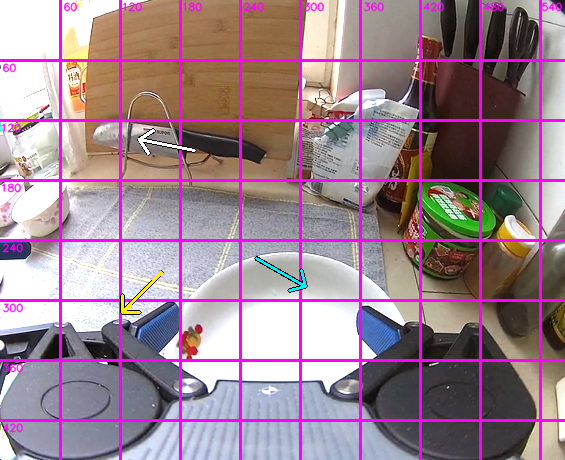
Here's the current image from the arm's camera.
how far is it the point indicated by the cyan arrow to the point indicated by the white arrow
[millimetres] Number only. 322
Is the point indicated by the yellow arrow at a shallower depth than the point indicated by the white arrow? Yes.
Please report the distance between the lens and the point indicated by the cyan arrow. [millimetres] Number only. 238
